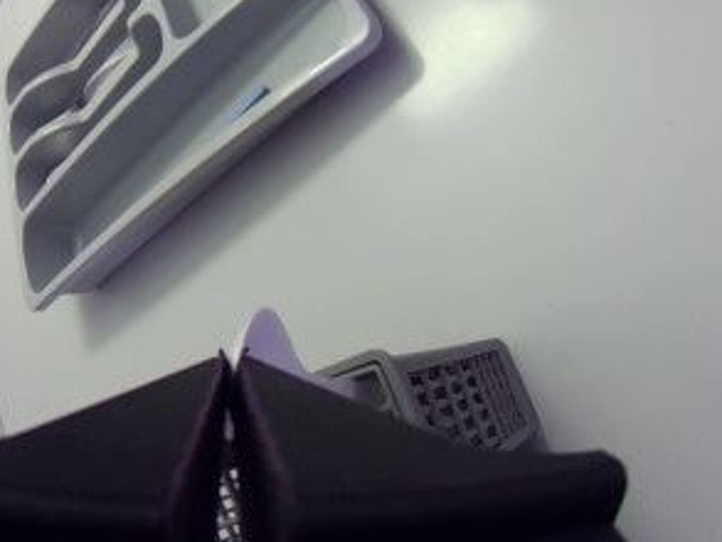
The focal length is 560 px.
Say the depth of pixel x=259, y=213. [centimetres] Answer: 35.1 cm
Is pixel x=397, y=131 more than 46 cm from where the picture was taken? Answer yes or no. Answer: no
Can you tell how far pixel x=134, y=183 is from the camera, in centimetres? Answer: 42.4 cm
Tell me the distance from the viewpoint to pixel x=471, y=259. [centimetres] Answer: 27.7 cm
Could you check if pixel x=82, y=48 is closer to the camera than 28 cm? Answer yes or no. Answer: no
